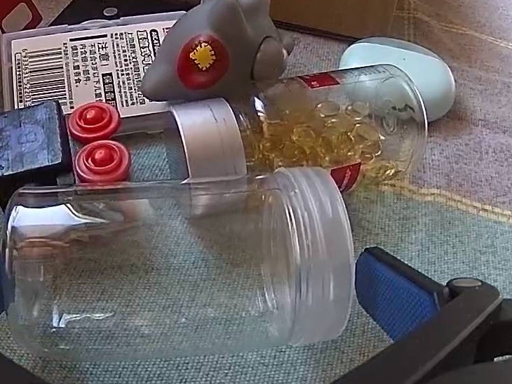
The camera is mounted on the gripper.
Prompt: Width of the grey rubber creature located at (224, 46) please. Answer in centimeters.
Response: roughly 3.7cm

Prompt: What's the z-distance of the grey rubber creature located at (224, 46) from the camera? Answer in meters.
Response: I'd say 0.182m.

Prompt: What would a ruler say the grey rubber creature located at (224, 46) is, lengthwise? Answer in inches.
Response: My estimate is 2.2in.

